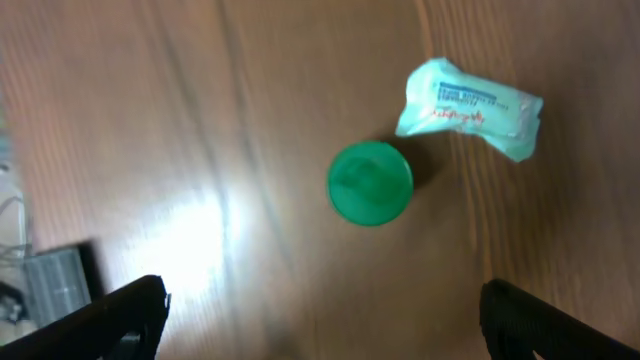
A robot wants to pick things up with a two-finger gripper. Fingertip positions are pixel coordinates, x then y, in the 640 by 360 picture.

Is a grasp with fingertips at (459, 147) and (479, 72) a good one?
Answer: Yes

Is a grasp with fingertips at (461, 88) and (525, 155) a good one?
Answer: No

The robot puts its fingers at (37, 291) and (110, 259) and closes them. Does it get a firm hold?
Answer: No

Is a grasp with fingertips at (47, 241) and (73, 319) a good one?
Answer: Yes

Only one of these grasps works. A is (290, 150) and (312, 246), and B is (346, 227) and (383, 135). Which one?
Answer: B

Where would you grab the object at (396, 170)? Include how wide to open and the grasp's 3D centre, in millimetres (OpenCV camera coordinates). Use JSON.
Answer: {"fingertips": [[346, 229], [387, 134]], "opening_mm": 86, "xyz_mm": [37, 1, 271]}

